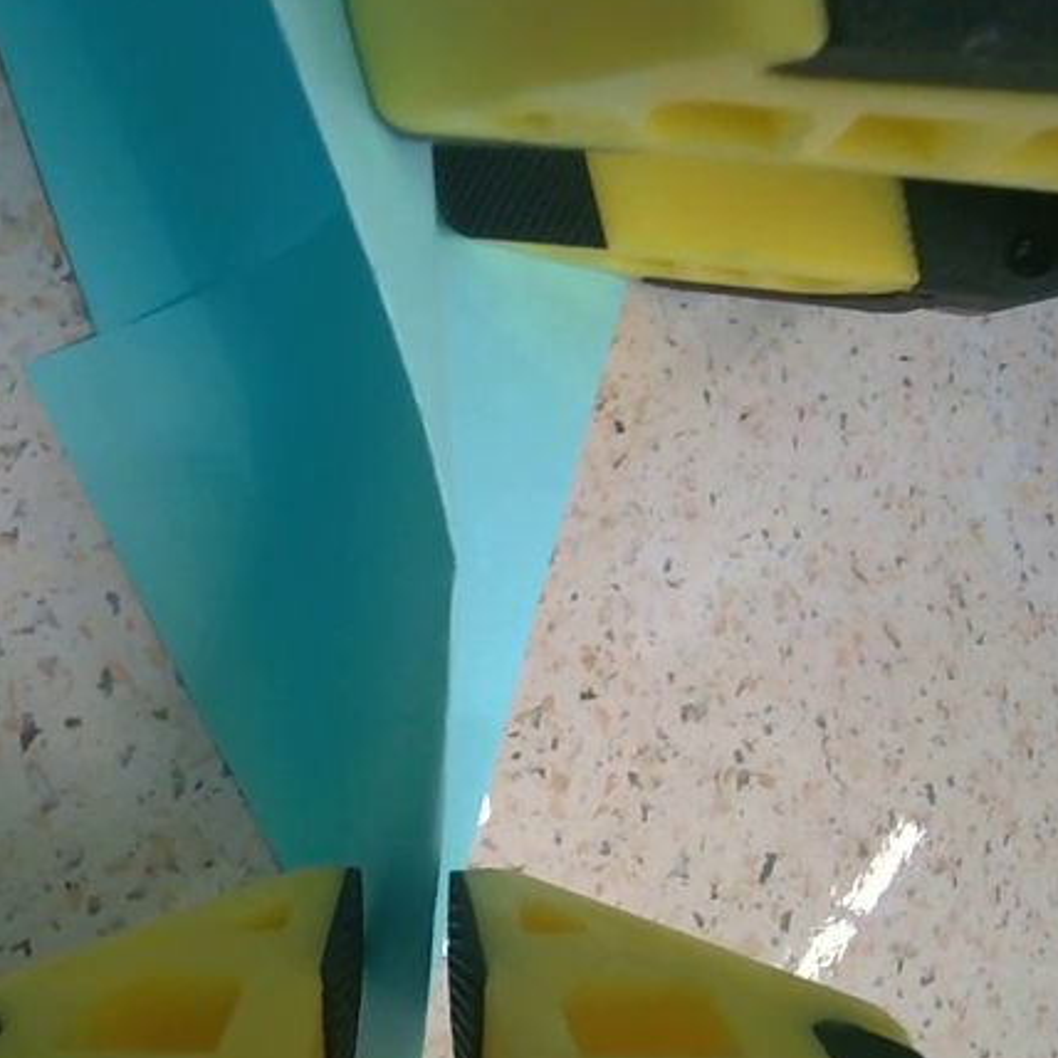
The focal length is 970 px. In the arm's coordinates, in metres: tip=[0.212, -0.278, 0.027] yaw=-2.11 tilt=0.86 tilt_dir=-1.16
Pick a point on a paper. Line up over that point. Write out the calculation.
Paper: pixel (307, 295)
Going straight down, the gripper lands at: (400, 911)
Gap right in the picture ≈ -0.011 m
Gap up in the picture ≈ 0.062 m
Picture right, in the arm's axes = (cos(yaw), sin(yaw)) = (cos(-2.11), sin(-2.11)) = (-0.513, -0.858)
Picture up, in the arm's axes = (-sin(yaw), cos(yaw)) = (0.858, -0.513)
Move = gap right × picture right + gap up × picture up = -0.011 × (-0.513, -0.858) + 0.062 × (0.858, -0.513) = (0.059, -0.022) m
Target = tip + move = (0.212, -0.278) + (0.059, -0.022) = (0.271, -0.300) m
Distance to move = √(0.059² + (-0.022)²) = 0.063 m
Lined up to begin with (within 0.02 m)? 0.063 ≥ 0.02, so no
